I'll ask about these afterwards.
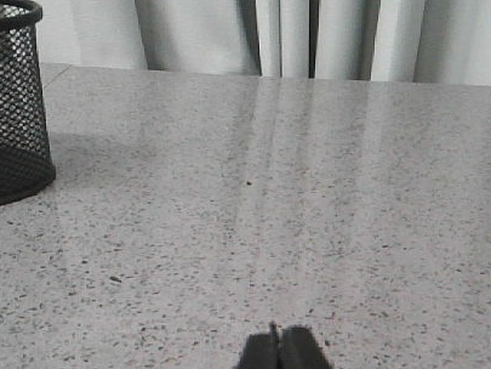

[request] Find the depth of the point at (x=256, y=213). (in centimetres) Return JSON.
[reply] {"value_cm": 33.1}
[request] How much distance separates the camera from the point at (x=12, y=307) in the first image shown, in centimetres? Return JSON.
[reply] {"value_cm": 24.8}
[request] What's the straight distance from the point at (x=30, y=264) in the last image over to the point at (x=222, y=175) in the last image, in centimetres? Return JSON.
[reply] {"value_cm": 13.6}
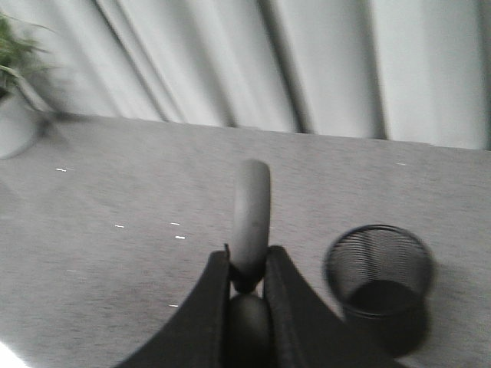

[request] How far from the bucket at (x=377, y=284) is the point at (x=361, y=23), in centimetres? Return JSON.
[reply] {"value_cm": 33.5}
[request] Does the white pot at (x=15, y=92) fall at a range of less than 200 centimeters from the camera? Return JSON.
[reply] {"value": true}
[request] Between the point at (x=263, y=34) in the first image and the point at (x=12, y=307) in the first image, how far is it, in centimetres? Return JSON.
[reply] {"value_cm": 41.3}
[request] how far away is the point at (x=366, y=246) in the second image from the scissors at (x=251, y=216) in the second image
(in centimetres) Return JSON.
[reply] {"value_cm": 29.2}
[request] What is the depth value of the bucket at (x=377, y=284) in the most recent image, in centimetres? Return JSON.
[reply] {"value_cm": 39.7}
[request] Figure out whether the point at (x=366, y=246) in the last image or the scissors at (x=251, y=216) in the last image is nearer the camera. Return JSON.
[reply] {"value": "scissors at (x=251, y=216) in the last image"}
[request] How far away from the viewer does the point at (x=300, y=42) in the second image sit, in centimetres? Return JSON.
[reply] {"value_cm": 52.5}
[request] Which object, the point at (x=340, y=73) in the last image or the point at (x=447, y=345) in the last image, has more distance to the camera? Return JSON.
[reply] {"value": "point at (x=340, y=73) in the last image"}
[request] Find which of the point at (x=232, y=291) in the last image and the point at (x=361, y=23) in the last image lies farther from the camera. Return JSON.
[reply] {"value": "point at (x=361, y=23) in the last image"}
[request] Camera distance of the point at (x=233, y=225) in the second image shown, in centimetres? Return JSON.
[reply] {"value_cm": 9.9}
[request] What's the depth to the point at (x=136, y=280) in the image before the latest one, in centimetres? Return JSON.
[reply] {"value_cm": 26.7}
